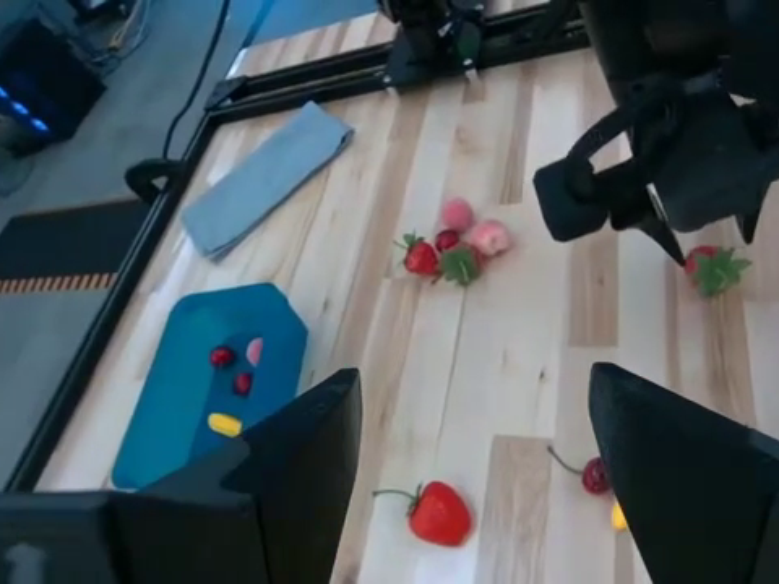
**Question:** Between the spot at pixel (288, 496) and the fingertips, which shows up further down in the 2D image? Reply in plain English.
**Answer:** The spot at pixel (288, 496) is further down in the 2D image.

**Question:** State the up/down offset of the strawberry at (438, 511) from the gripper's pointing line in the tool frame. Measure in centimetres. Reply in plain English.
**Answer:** Around 20.7 cm down, I think.

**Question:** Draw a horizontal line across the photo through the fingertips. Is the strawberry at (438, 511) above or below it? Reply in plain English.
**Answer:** The strawberry at (438, 511) appears below the fingertips in the photo.

